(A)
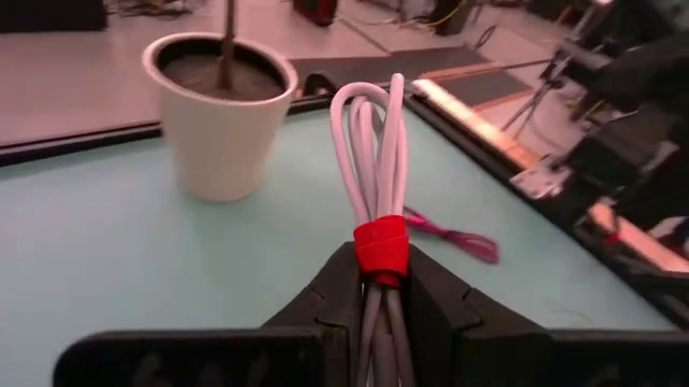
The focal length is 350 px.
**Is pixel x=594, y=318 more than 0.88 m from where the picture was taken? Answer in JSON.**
{"answer": false}

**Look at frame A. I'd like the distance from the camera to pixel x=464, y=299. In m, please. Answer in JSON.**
{"answer_m": 0.069}

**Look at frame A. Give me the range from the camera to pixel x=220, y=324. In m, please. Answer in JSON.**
{"answer_m": 0.303}

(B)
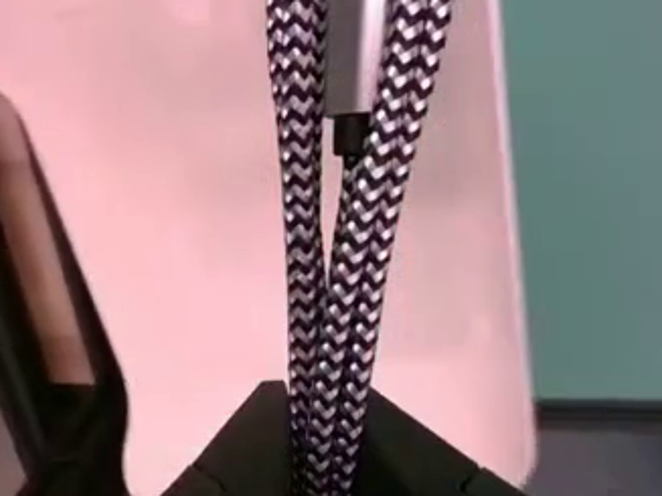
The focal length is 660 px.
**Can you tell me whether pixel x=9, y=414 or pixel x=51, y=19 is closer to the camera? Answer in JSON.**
{"answer": "pixel x=51, y=19"}

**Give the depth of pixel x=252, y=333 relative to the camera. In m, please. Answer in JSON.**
{"answer_m": 0.260}

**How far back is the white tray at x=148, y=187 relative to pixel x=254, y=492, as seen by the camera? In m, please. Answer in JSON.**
{"answer_m": 0.167}

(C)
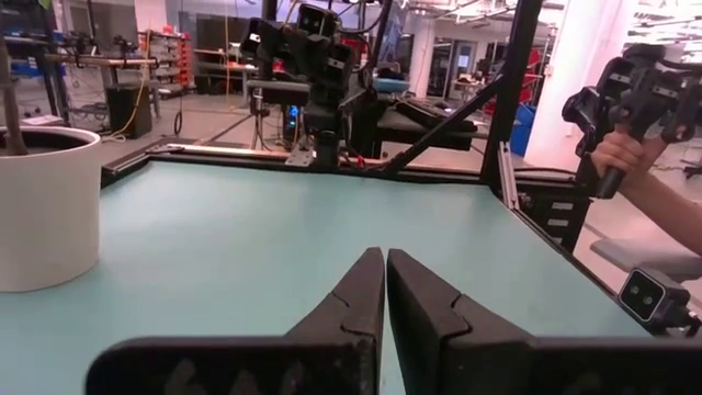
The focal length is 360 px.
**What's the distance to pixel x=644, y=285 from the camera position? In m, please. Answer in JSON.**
{"answer_m": 0.390}

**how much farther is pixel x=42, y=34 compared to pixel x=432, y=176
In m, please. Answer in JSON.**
{"answer_m": 2.804}

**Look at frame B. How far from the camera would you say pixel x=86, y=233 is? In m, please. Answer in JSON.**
{"answer_m": 0.217}

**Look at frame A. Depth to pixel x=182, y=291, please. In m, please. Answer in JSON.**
{"answer_m": 0.312}

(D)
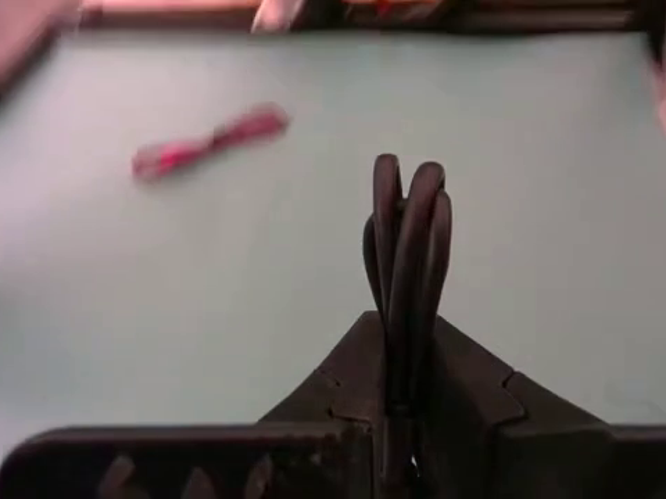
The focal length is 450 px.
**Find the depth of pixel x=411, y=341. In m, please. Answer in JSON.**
{"answer_m": 0.093}

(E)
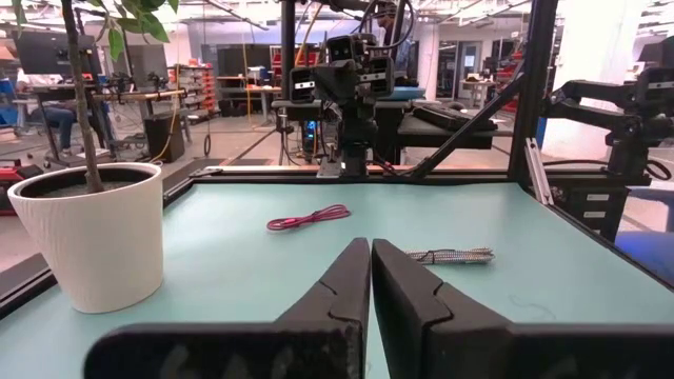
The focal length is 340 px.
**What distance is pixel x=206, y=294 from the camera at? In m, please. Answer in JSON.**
{"answer_m": 0.401}

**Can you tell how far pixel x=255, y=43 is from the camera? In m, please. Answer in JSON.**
{"answer_m": 4.868}

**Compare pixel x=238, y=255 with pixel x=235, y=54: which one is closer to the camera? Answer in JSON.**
{"answer": "pixel x=238, y=255"}

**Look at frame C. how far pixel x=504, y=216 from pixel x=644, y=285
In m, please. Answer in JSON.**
{"answer_m": 0.253}

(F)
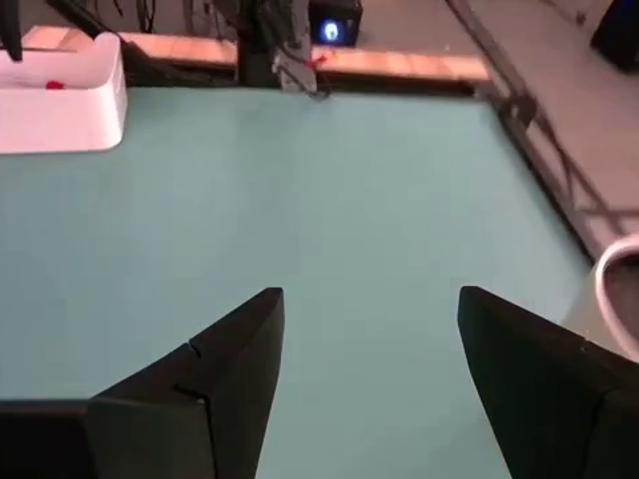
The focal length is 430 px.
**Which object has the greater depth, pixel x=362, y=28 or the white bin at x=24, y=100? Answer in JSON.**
{"answer": "pixel x=362, y=28"}

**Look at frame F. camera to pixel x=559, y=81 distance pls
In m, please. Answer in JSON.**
{"answer_m": 2.525}

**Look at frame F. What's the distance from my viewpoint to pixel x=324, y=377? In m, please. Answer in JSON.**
{"answer_m": 0.344}

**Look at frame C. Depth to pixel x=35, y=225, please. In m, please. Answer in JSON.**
{"answer_m": 0.325}

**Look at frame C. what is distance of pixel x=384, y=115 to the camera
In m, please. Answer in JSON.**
{"answer_m": 1.094}

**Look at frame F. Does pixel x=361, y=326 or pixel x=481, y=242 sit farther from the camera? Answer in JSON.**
{"answer": "pixel x=481, y=242"}

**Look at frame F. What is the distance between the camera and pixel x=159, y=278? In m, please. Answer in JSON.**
{"answer_m": 0.397}

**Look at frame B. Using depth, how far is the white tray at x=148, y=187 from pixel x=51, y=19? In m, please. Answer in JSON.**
{"answer_m": 0.066}

